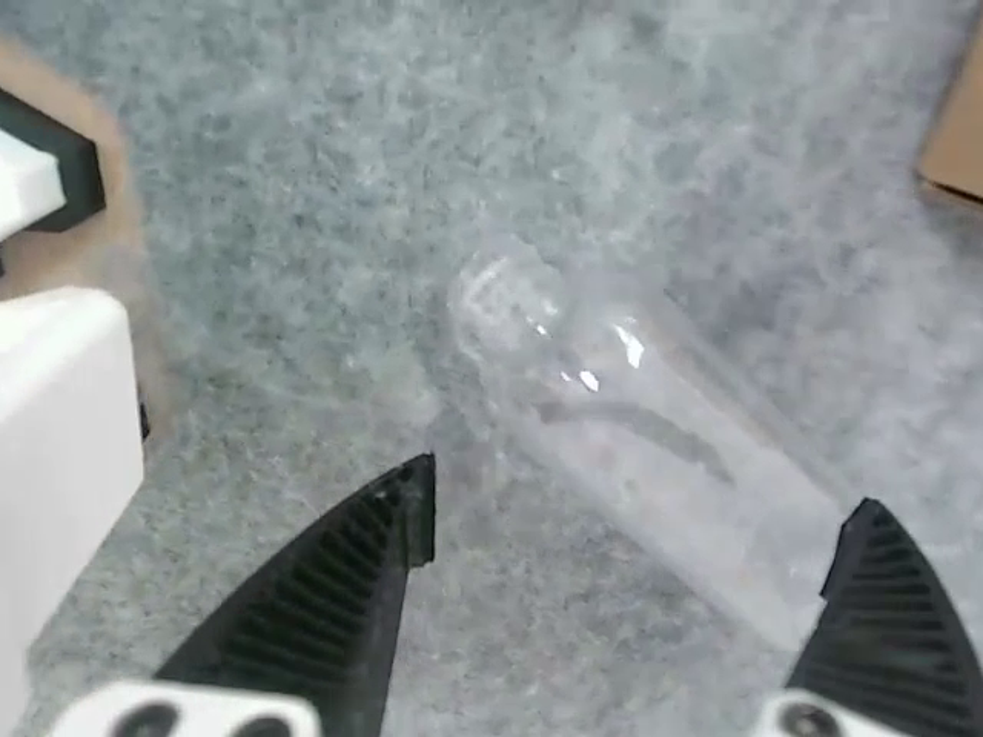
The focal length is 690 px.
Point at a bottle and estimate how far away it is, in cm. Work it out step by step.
Location: (608, 387)
Edge pixels: (594, 501), (716, 355)
Size in the image = √((716 − 594)² + (501 − 355)²) = 190 px
Real size ≈ 4.8 cm
Distance from the camera = focal length × real size ÷ size in the image = 690 × 4.8 ÷ 190 = 17.4 cm
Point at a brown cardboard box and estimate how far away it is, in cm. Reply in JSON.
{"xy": [100, 254], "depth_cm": 14.5}
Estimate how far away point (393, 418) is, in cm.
16.5
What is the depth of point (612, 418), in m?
0.170
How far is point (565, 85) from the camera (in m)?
0.139
